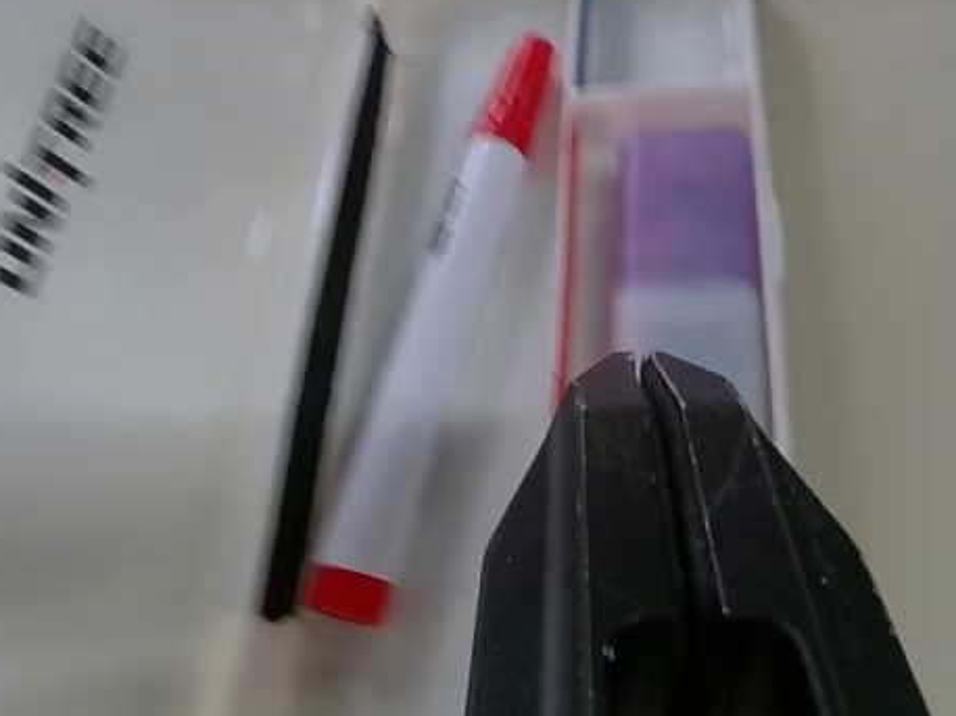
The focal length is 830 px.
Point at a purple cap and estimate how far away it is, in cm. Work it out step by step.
Position in the image: (689, 203)
Endpoints: (623, 206), (754, 206)
Apparent size = 754 - 623 = 131 px
Physical size ≈ 2.4 cm
Depth = focal length · physical size / apparent size = 830 · 2.4 / 131 = 15.2 cm
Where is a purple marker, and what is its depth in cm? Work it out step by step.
Position in the image: (689, 270)
Endpoints: (618, 284), (758, 276)
Apparent size = √((758 - 618)² + (284 - 276)²) = 140 px
Physical size ≈ 2.4 cm
Depth = focal length · physical size / apparent size = 830 · 2.4 / 140 = 14.2 cm
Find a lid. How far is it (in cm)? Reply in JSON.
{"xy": [134, 34], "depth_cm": 15.3}
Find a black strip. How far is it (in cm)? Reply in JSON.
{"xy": [309, 420], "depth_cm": 15.0}
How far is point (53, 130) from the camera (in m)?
0.138
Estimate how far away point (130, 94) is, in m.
0.150
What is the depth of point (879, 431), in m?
0.144
